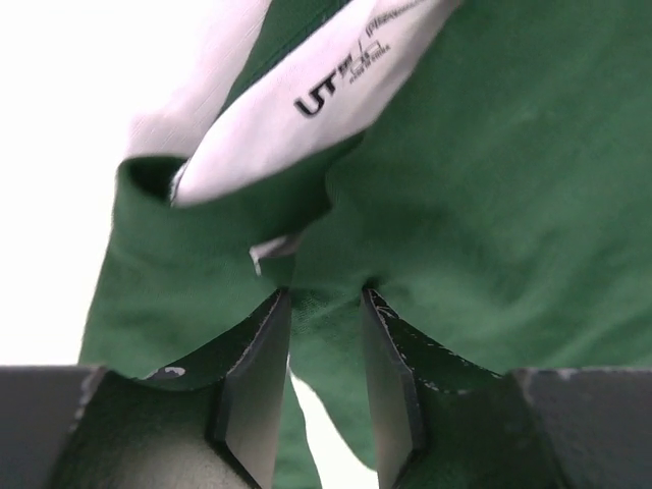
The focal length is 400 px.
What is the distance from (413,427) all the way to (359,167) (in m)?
0.094

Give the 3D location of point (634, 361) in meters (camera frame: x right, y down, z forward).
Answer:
(0.147, 0.053, 0.190)

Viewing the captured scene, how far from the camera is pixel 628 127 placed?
5.48 inches

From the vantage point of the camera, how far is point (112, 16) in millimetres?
118

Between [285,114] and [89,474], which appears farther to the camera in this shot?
[285,114]

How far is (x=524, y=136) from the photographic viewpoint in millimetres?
138

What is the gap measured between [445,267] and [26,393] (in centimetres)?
14.1

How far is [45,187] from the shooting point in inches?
5.70

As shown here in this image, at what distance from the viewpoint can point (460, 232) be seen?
0.504ft

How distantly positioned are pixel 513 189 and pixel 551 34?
0.171 ft

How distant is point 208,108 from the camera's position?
0.432 ft

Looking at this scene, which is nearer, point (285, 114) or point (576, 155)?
point (285, 114)

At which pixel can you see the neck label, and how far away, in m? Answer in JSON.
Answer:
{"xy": [326, 88], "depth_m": 0.115}

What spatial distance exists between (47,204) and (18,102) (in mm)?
36

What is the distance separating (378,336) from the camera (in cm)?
10.1

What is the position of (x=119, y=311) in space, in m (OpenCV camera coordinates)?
(-0.085, 0.024, 0.161)

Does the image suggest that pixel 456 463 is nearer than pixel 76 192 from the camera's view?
Yes

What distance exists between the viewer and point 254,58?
11.6 centimetres
